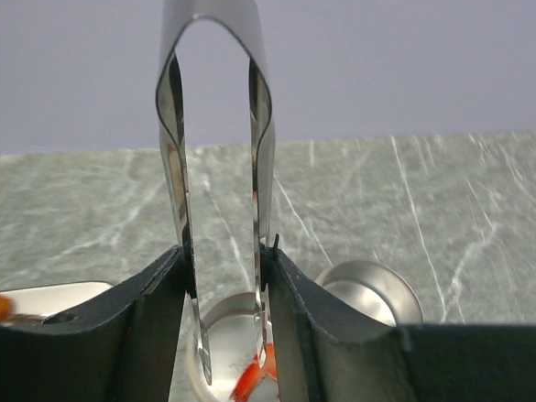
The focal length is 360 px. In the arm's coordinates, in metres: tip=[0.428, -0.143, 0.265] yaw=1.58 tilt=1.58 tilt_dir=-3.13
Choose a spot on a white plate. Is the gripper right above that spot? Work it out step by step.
White plate: pixel (44, 300)
Spot straight below the gripper: (202, 381)
Error right in the picture ≈ -0.160 m
Error up in the picture ≈ 0.071 m
Picture right, in the arm's axes = (cos(yaw), sin(yaw)) = (cos(1.58), sin(1.58)) = (-0.009, 1.000)
Picture up, in the arm's axes = (-sin(yaw), cos(yaw)) = (-1.000, -0.009)
Move = error right · picture right + error up · picture up = -0.160 · (-0.009, 1.000) + 0.071 · (-1.000, -0.009) = (-0.070, -0.161) m
New position = tip + move = (0.428, -0.143) + (-0.070, -0.161) = (0.358, -0.304) m
Length of the move = √((-0.070)² + (-0.161)²) = 0.176 m
Lined up (within 0.02 m)? 0.176 ≥ 0.02, so no
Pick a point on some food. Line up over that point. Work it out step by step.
Food: pixel (254, 374)
Spot straight below the gripper: (202, 381)
Error right in the picture ≈ 0.048 m
Error up in the picture ≈ 0.016 m
Picture right, in the arm's axes = (cos(yaw), sin(yaw)) = (cos(1.58), sin(1.58)) = (-0.009, 1.000)
Picture up, in the arm's axes = (-sin(yaw), cos(yaw)) = (-1.000, -0.009)
Move = error right · picture right + error up · picture up = 0.048 · (-0.009, 1.000) + 0.016 · (-1.000, -0.009) = (-0.016, 0.048) m
New position = tip + move = (0.428, -0.143) + (-0.016, 0.048) = (0.412, -0.095) m
Length of the move = √((-0.016)² + 0.048²) = 0.051 m
Lined up to begin with (within 0.02 m)? 0.051 ≥ 0.02, so no
